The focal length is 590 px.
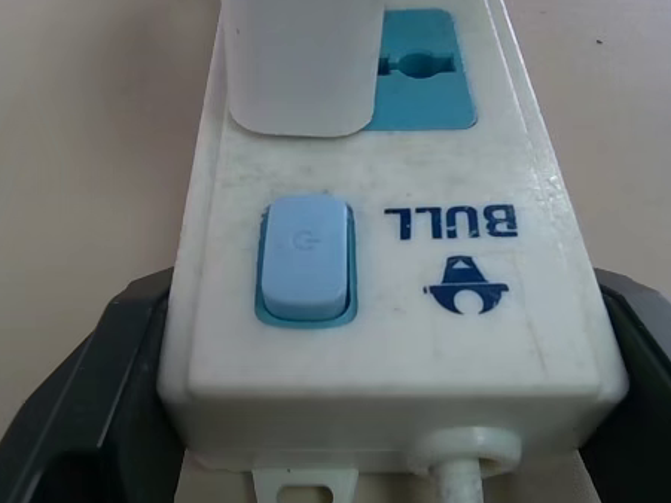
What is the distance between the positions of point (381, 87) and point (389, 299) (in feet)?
0.133

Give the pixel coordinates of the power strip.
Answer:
(512, 325)

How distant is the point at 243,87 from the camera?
88mm

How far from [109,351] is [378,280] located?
35 mm

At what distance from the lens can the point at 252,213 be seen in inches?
3.32

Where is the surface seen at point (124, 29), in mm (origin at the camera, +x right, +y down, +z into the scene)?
(-58, -61, 156)

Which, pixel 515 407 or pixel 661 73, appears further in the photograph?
pixel 661 73

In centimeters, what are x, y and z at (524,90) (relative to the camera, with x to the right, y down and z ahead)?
(3.2, -2.8, 10.1)

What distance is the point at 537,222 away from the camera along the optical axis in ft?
0.275

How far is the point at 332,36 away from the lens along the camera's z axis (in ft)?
0.264

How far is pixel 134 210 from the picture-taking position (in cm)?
12.0

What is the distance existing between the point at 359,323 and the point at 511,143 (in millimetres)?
40

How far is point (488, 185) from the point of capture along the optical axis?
88 millimetres

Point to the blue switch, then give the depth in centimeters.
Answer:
[304,262], 7.6 centimeters

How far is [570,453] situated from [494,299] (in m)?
0.026

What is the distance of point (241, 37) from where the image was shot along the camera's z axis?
0.271ft

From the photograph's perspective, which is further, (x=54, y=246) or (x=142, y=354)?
(x=54, y=246)

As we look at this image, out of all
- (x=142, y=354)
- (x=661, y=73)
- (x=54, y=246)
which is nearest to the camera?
(x=142, y=354)

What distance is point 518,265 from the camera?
0.080 metres
